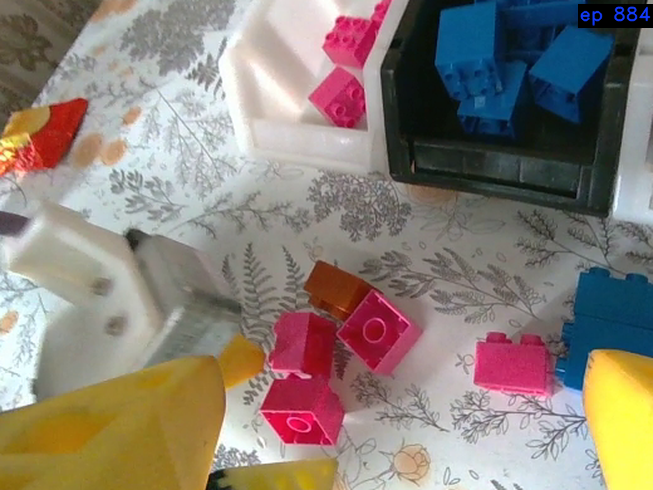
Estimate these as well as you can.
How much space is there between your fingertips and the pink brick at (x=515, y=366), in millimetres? about 140 mm
